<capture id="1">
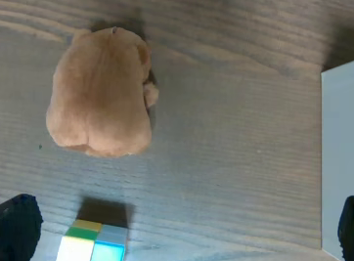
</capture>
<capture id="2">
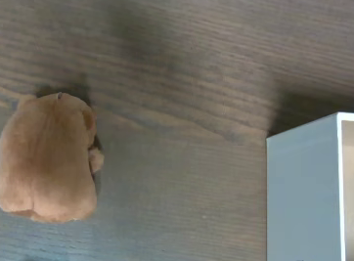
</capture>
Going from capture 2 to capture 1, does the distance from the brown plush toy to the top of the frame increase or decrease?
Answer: decrease
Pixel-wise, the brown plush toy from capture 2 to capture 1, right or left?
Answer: right
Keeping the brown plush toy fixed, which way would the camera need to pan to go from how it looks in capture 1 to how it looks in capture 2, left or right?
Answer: right
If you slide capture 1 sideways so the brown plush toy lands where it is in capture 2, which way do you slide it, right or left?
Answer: left
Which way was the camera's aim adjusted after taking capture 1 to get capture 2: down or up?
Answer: up
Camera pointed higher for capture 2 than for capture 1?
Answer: yes
